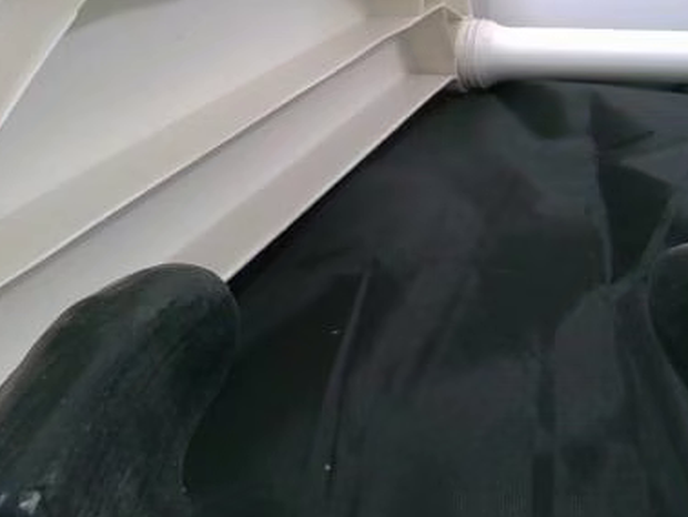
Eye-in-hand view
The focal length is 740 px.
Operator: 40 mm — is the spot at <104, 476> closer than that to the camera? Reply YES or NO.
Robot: NO
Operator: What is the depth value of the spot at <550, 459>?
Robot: The spot at <550, 459> appears at a camera distance of 201 mm.
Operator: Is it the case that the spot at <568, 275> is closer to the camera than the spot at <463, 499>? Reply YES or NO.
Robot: NO
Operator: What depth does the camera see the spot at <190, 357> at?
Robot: The depth of the spot at <190, 357> is 88 mm.
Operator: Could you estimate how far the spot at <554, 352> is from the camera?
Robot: The spot at <554, 352> is at a depth of 244 mm.
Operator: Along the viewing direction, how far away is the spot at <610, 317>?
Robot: The z-distance from the camera to the spot at <610, 317> is 257 mm.
